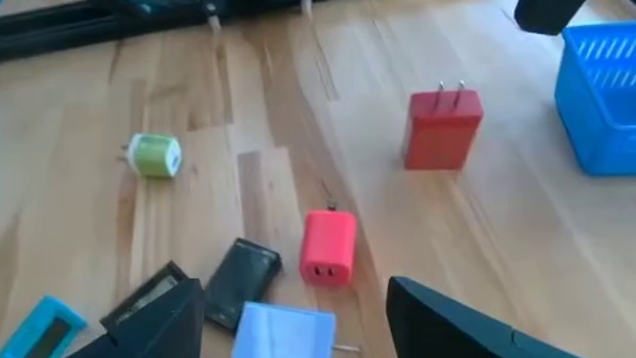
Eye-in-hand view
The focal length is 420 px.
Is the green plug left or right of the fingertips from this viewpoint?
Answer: Left.
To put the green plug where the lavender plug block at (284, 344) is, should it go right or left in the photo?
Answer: Right.
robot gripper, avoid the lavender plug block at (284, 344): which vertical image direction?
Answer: Up.
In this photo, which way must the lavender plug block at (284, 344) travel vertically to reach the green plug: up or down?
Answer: Up.
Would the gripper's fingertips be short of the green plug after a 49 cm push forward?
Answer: No.
